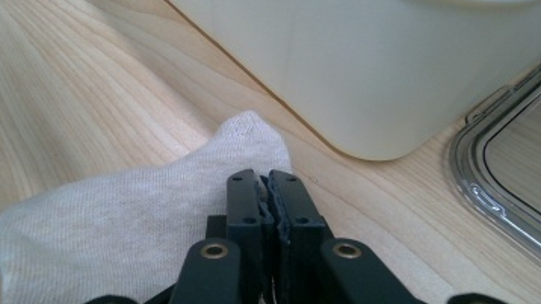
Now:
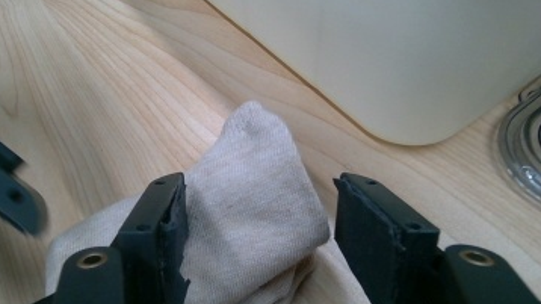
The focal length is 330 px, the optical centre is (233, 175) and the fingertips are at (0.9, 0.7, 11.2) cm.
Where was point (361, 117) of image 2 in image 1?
[327, 131]
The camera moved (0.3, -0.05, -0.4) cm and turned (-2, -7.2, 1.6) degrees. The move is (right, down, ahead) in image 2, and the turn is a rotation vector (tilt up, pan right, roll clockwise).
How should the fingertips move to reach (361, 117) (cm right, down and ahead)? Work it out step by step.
In image 1: (327, 131)
Lens distortion: small, but there's too little parallax to triangulate reliably
Depth by eye ≈ 14.1 cm
Right of the camera = (x − centre x) × depth ÷ focal length = (361 − 233) × 14.1 ÷ 330 = 5.5 cm
Down from the camera = (y − centre y) × depth ÷ focal length = (117 − 175) × 14.1 ÷ 330 = -2.5 cm
From the fingertips = (right, down, depth) − fingertips = (5.5, -2.5, 14.1) − (0.9, 0.7, 11.2) = (4.6, -3.2, 2.9) cm
Between the fingers? no
